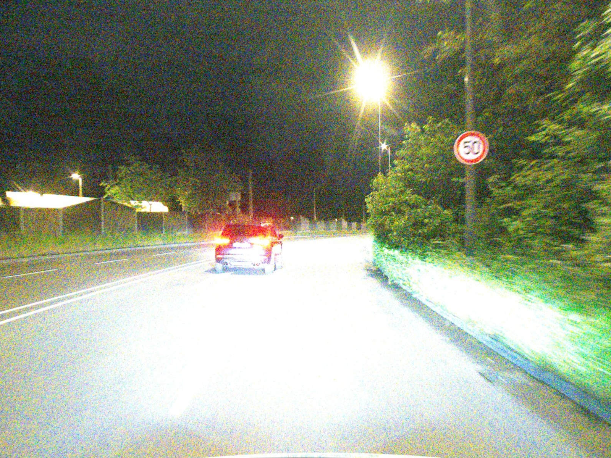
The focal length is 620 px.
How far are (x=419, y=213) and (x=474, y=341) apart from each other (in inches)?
268

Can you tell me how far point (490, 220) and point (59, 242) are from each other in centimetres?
2272

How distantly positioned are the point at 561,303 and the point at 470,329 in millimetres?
3409

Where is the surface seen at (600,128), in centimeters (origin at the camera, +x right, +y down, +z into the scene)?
(457, -150, 961)

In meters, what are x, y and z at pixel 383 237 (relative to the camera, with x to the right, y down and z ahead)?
(2.56, 0.25, 20.20)

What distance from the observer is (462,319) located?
31.5 feet

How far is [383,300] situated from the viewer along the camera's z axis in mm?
13076

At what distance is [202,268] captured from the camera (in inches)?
823

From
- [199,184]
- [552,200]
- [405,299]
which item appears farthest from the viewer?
[199,184]

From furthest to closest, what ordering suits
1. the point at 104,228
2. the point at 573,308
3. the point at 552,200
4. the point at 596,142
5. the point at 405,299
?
the point at 104,228 > the point at 405,299 > the point at 552,200 > the point at 596,142 > the point at 573,308

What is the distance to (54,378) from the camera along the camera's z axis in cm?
605

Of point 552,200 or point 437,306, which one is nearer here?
point 552,200

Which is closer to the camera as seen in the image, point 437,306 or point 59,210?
point 437,306

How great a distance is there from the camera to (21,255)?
956 inches

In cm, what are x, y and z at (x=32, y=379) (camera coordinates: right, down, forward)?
(-265, 140, 596)

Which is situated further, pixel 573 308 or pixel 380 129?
pixel 380 129

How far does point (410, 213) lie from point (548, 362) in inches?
390

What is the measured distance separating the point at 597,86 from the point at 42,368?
8553 mm

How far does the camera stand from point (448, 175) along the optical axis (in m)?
17.3

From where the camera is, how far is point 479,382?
20.5 ft

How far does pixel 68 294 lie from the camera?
12.9 m

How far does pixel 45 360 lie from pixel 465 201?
1212 centimetres

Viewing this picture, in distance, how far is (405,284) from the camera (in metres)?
15.5
